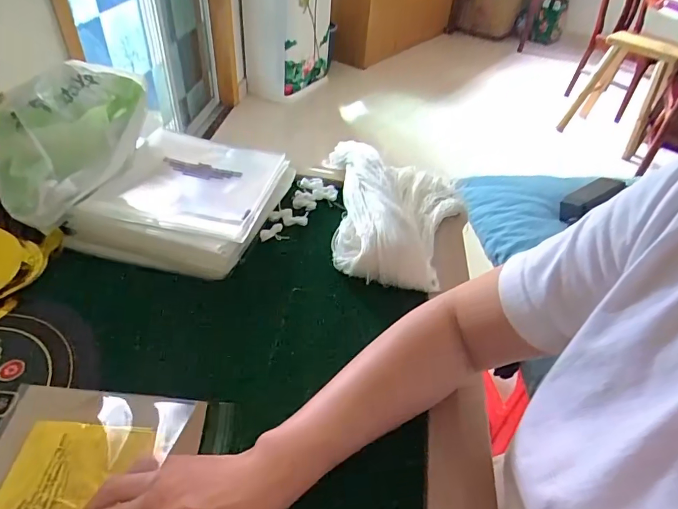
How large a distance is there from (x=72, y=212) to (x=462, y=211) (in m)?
0.52

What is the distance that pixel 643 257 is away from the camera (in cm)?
24.7

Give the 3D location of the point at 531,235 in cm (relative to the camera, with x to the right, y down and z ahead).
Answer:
(37.4, -3.7, 84.7)

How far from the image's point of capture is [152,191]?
0.56 m

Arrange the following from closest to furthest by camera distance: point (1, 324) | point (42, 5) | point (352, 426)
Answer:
point (352, 426) < point (1, 324) < point (42, 5)

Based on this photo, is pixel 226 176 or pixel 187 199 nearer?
pixel 187 199

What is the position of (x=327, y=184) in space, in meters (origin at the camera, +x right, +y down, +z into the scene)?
(-0.017, -0.109, 0.674)

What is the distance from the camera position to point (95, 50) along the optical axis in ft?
5.15

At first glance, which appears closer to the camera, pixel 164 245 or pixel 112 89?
pixel 164 245

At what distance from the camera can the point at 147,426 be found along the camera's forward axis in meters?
0.37

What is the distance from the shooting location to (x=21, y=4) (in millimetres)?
1137

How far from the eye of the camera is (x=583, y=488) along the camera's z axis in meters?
0.24

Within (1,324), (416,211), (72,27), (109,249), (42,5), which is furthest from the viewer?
(72,27)

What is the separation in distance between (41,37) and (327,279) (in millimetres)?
1242

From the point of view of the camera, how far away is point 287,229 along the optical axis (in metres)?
0.60

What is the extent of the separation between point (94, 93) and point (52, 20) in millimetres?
869

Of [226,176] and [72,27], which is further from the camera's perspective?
[72,27]

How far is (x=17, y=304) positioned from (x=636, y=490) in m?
0.57

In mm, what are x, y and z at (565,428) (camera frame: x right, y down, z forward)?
(148, 113, 285)

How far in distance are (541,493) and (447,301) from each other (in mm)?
162

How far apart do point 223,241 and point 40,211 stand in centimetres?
21.9

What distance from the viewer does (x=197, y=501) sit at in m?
0.30

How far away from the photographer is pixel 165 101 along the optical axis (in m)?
2.21
